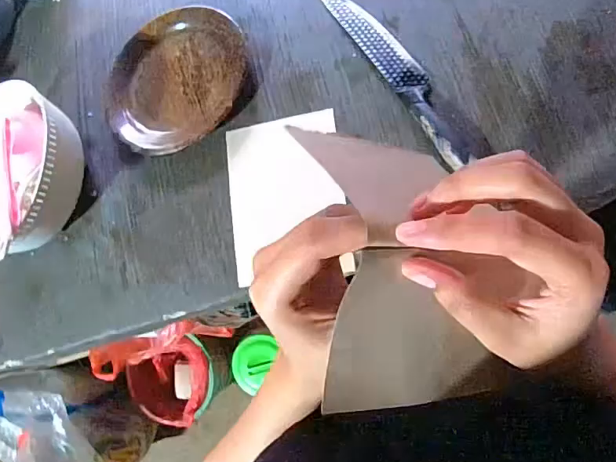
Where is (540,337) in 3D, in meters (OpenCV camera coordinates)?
(0.103, 0.047, 0.194)

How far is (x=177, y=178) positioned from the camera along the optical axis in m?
0.540

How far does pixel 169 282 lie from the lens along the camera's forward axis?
0.527 m

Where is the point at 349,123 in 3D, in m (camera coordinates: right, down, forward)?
(0.042, -0.113, 0.499)

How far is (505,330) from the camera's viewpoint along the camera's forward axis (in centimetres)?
19.8

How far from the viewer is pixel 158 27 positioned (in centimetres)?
55.7

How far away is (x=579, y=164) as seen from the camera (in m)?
0.437

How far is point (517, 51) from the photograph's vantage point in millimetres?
466

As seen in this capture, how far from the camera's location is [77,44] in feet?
2.008

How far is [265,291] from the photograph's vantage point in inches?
8.40

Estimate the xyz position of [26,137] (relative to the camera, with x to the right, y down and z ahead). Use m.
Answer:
(-0.351, -0.121, 0.517)

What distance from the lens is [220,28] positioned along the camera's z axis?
0.538m
